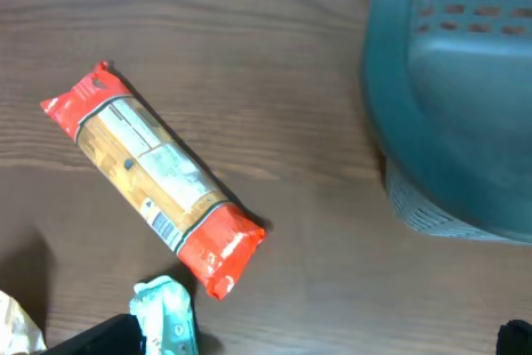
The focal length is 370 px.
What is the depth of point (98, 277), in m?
0.41
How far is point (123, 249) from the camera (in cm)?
41.2
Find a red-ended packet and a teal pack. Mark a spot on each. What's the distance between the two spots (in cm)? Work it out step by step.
Red-ended packet: pixel (201, 224), depth ≈ 37.6 cm
Teal pack: pixel (161, 308), depth ≈ 35.6 cm
Difference in the image plane ≈ 8.7 cm
Depth difference = 37.6 − 35.6 = 2.0 cm
Straight-line distance = √(difference in the image plane² + depth difference²) = √(8.7² + 2.0²) = 8.9 cm
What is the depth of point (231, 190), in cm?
42.4
